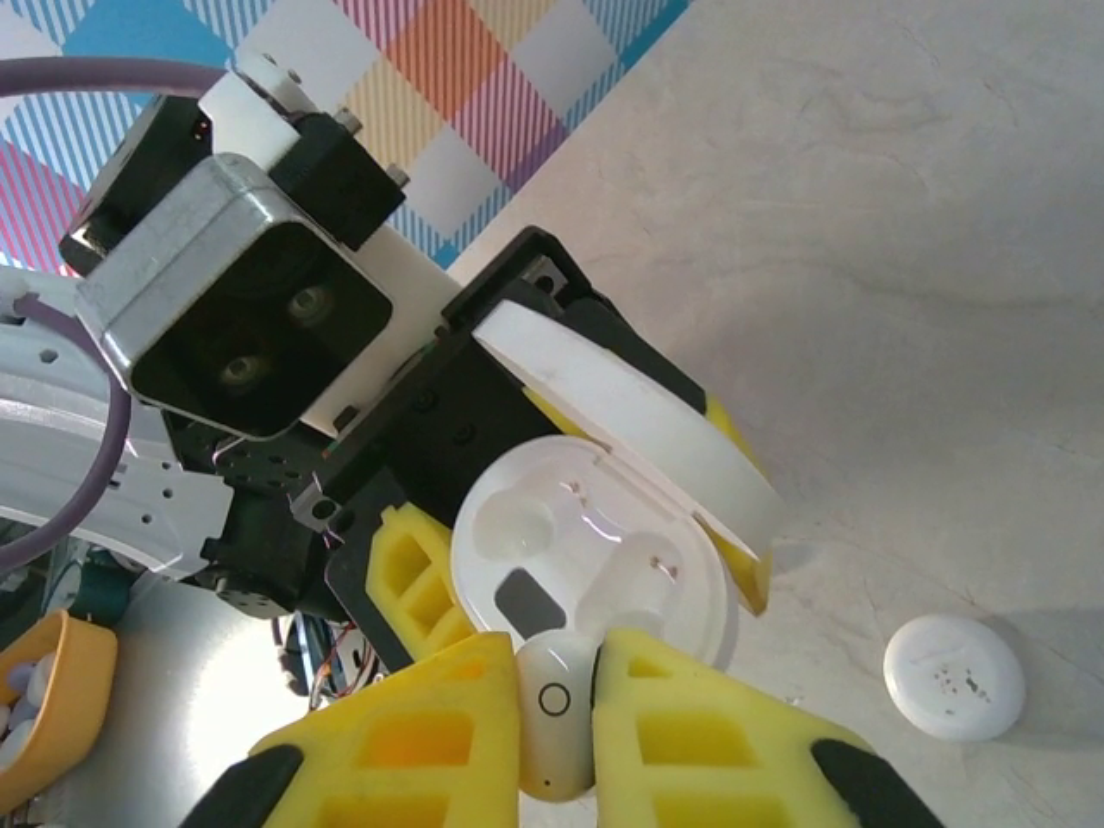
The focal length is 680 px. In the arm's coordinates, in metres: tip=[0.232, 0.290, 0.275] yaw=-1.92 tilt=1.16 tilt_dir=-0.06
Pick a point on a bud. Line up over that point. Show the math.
Bud: pixel (552, 733)
Going straight down, the gripper lands at: (554, 672)
Error right in the image ≈ 0.002 m
Error up in the image ≈ -0.008 m
Image right, in the arm's axes = (cos(yaw), sin(yaw)) = (cos(-1.92), sin(-1.92)) = (-0.342, -0.940)
Image up, in the arm's axes = (-sin(yaw), cos(yaw)) = (0.940, -0.342)
Move = error right × image right + error up × image up = 0.002 × (-0.342, -0.940) + (-0.008) × (0.940, -0.342) = (-0.008, 0.001) m
Target = tip + move = (0.232, 0.290) + (-0.008, 0.001) = (0.224, 0.291) m
Length of the move = √((-0.008)² + 0.001²) = 0.008 m
Lined up before the move (within 0.02 m)? 0.008 < 0.02, so yes
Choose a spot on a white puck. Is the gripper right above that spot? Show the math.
White puck: pixel (953, 678)
Going straight down, the gripper lands at: (554, 672)
Error right in the image ≈ 0.030 m
Error up in the image ≈ 0.043 m
Image right, in the arm's axes = (cos(yaw), sin(yaw)) = (cos(-1.92), sin(-1.92)) = (-0.342, -0.940)
Image up, in the arm's axes = (-sin(yaw), cos(yaw)) = (0.940, -0.342)
Move = error right × image right + error up × image up = 0.030 × (-0.342, -0.940) + 0.043 × (0.940, -0.342) = (0.030, -0.043) m
Target = tip + move = (0.232, 0.290) + (0.030, -0.043) = (0.262, 0.247) m
Length of the move = √(0.030² + (-0.043)²) = 0.052 m
Lined up (within 0.02 m)? 0.052 ≥ 0.02, so no
